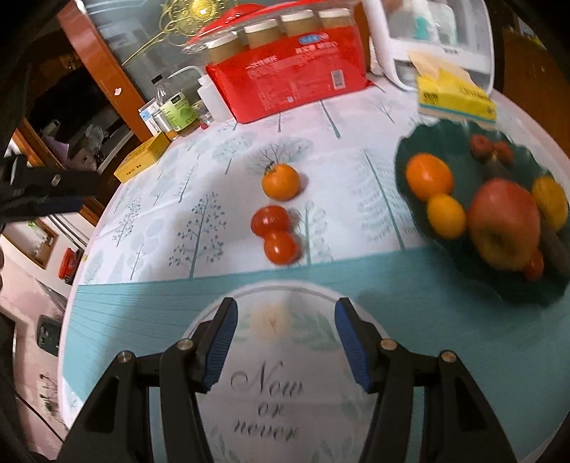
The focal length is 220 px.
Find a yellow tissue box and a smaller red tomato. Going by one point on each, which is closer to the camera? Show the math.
Yellow tissue box: at (153, 148), depth ≈ 45.3 cm
Smaller red tomato: at (281, 248), depth ≈ 17.1 cm
Comparison: 17.1 < 45.3
Closer: smaller red tomato
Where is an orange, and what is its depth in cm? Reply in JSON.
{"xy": [428, 176], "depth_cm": 14.0}
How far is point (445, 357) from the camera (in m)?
0.06
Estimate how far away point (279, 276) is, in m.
0.18
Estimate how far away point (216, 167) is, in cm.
31.9
